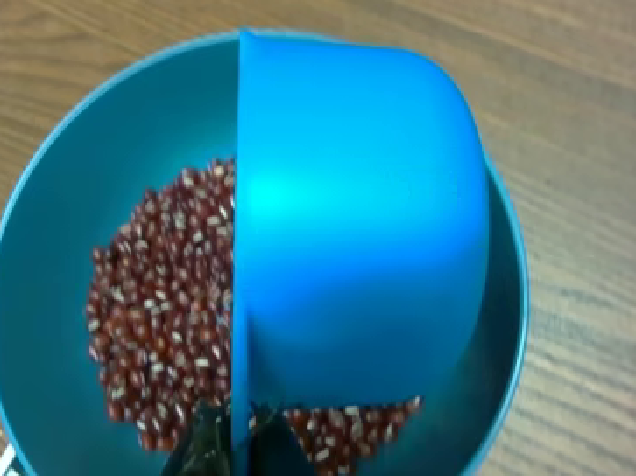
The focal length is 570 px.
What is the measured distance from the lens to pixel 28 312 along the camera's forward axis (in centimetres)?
19.0

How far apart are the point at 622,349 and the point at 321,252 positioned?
20.3 centimetres

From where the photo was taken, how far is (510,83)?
11.23 inches

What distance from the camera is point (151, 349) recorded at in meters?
0.212

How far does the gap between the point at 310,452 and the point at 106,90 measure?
5.69 inches

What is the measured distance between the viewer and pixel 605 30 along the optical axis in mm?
287

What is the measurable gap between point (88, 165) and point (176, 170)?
40mm

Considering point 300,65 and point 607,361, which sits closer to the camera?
point 300,65

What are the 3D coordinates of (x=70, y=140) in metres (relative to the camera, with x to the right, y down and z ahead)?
(-0.088, -0.035, 0.192)

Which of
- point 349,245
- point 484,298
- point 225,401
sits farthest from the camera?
point 225,401

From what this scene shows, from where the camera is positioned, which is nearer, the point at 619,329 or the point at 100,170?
the point at 100,170

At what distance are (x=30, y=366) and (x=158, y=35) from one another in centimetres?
20.7

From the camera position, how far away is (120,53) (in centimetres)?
31.5

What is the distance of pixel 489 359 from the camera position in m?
0.171

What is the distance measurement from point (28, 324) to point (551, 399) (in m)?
0.209

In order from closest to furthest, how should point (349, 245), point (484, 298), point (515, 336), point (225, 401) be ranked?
point (349, 245), point (515, 336), point (484, 298), point (225, 401)

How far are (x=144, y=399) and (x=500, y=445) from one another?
14.7 cm

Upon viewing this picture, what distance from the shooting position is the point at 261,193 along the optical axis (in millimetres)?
93

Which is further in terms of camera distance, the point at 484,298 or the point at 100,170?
the point at 100,170

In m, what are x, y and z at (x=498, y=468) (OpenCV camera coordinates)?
(0.073, 0.094, 0.243)

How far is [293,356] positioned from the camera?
0.101m

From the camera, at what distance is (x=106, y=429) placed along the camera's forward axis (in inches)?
7.84

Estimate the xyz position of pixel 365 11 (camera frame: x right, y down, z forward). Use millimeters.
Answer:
(24, -120, 304)
